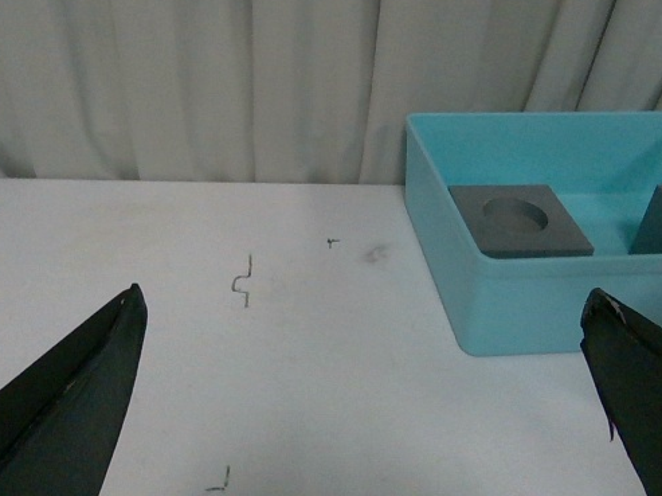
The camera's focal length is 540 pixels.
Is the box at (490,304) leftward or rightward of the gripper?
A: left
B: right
B
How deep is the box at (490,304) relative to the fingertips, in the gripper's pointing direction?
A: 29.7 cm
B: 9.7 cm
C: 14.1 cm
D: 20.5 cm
D
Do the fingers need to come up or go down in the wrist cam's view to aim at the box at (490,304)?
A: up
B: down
B
